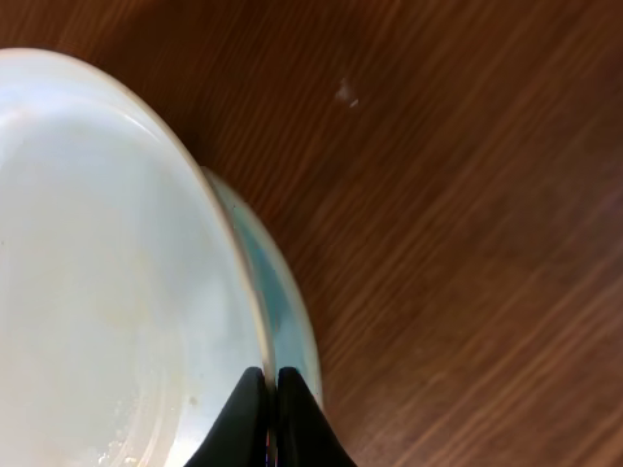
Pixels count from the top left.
Question: What's the camera depth reading for the top plate @ (55, 260) in cm? Roughly is fine. Don't use digits.
Answer: Eleven centimetres

Question: What's the camera depth reading for pixel (152, 400) in cm? Roughly is fine. Don't use digits.
Answer: Eleven centimetres

Question: What's the camera depth reading for pixel (291, 236) in cm? Roughly is fine. Don't use digits.
Answer: Fifteen centimetres

Question: What's the camera depth reading for pixel (82, 22) in cm? Roughly is fine. Don't use digits.
Answer: Eighteen centimetres

